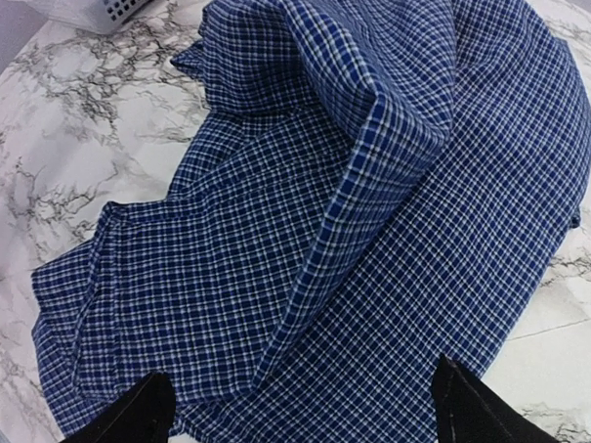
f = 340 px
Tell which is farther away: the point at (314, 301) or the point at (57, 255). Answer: the point at (57, 255)
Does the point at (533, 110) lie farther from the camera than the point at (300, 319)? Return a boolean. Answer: true
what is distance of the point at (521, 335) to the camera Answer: ~6.4 in
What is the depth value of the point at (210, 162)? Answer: ~8.1 in
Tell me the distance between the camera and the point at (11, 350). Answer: ~7.7 in
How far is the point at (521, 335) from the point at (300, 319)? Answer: ~5.6 in
